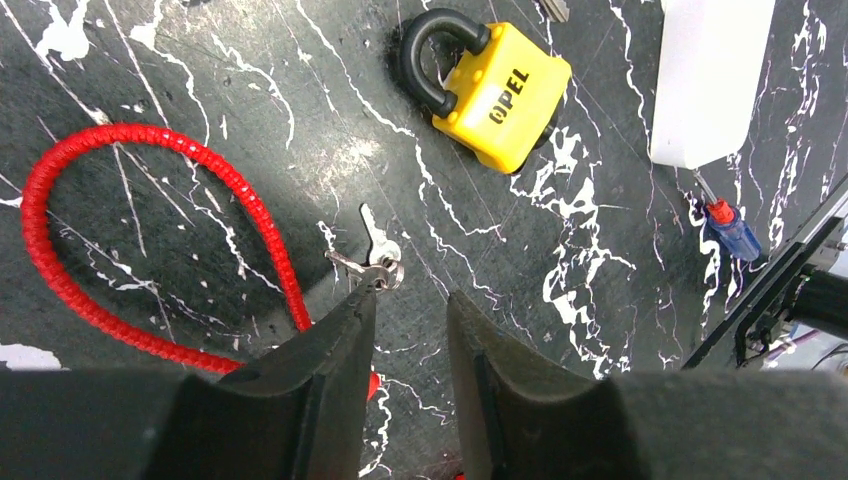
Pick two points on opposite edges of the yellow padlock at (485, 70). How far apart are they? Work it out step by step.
True span ≈ 4.4 cm
Edges: (444, 132), (515, 28)
Apparent span = sqrt((515 - 444)^2 + (132 - 28)^2) = 126 px
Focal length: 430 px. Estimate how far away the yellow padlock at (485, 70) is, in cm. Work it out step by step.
Depth = focal length * true span / apparent span = 430 * 4.4 / 126 = 15.0 cm
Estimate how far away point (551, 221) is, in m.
0.235
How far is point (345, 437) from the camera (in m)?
0.105
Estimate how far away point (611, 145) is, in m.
0.242
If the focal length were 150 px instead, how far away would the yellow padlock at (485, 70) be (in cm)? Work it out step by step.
Depth = focal length * true span / apparent span = 150 * 4.4 / 126 = 5.2 cm
